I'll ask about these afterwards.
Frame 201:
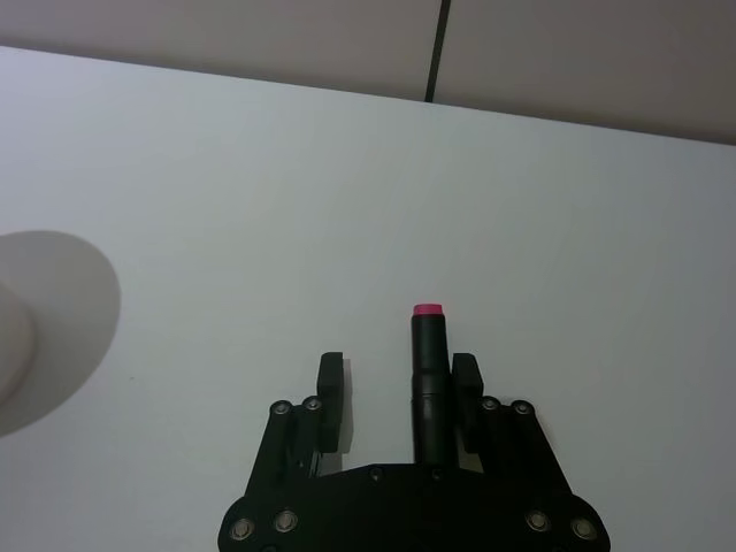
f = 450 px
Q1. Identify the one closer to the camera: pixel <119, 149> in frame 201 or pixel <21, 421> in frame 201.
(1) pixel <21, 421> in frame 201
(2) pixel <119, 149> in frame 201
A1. 1

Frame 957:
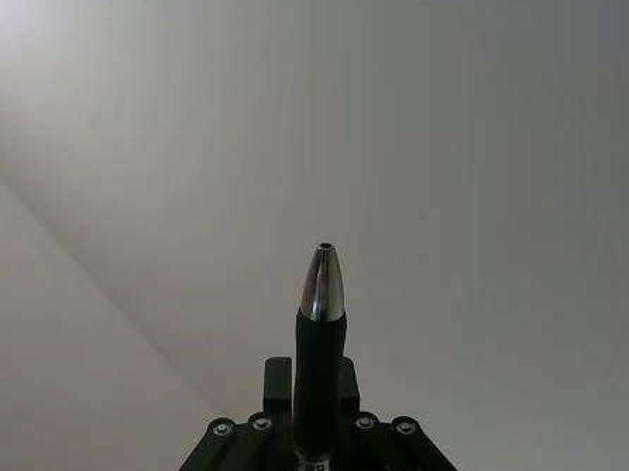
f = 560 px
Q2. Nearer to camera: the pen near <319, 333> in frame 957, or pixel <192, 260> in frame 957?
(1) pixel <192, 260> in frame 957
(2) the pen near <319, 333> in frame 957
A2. 2

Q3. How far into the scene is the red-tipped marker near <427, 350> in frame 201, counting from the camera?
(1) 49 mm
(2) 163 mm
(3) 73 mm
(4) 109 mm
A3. 2

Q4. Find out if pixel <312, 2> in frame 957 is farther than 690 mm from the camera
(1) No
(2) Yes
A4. 1

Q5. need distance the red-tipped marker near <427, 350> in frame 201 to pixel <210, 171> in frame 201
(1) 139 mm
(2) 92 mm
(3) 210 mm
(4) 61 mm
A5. 1

